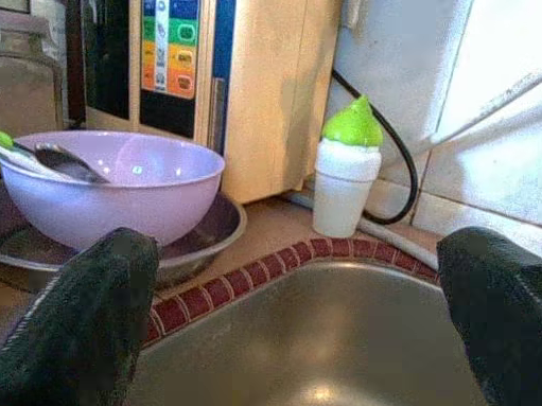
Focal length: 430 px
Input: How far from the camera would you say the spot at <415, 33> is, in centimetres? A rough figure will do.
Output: 39 cm
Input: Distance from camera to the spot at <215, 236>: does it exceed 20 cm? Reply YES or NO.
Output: YES
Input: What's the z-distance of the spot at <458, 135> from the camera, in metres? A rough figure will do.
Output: 0.38 m
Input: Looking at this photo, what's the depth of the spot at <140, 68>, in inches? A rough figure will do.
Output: 14 in
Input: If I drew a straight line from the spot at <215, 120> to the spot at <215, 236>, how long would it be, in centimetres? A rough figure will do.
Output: 9 cm
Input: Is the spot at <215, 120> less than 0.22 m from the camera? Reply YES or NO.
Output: NO
